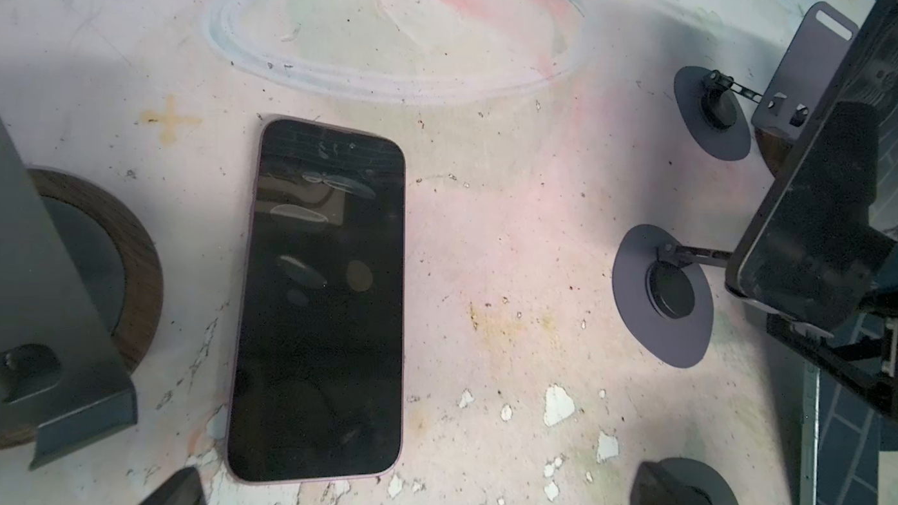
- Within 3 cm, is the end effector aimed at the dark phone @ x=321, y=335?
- no
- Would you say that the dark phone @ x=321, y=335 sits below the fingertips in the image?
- no
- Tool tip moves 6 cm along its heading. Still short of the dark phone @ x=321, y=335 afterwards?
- yes
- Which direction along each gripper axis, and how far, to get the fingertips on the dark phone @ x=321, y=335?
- left: 3.9 cm, then down: 3.4 cm, then forward: 9.0 cm
